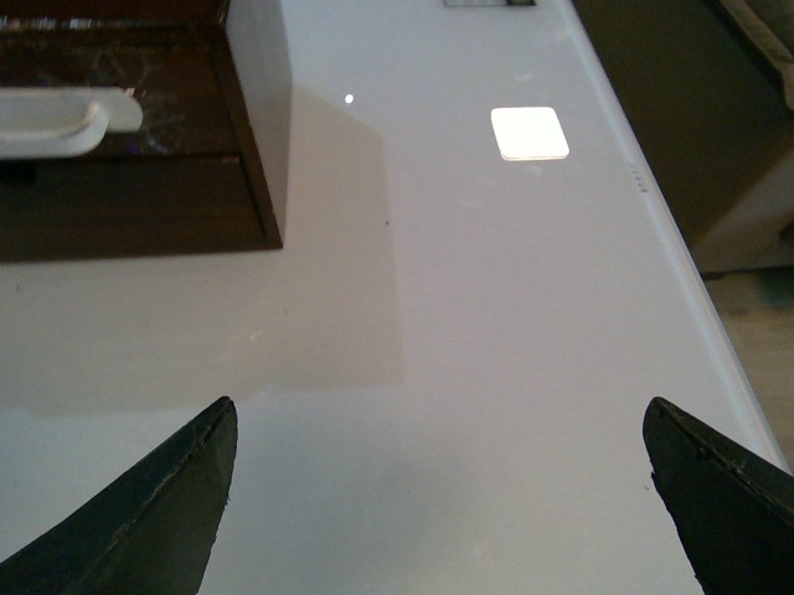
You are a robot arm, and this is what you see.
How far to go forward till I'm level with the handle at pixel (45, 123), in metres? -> 0.235
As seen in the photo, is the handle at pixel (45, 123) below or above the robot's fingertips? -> above
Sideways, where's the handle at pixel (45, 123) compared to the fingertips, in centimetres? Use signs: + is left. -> +22.2
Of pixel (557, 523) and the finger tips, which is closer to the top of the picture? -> the finger tips
